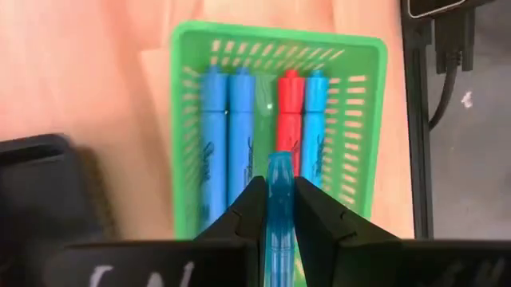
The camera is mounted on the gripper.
If the robot's other arm moved the green tray at x=360, y=119 into line with this gripper, toward which side of the image would it move it? left
Does sliding the light blue marker at x=279, y=172 across to the green tray at x=360, y=119 bring it closer to the camera or take it farther from the camera? farther
Horizontally, relative to the green tray at x=360, y=119, is the light blue marker at x=279, y=172 left or right in the picture? left
Toward the light blue marker at x=279, y=172 in the image: is the green tray at x=360, y=119 moved up or down? down
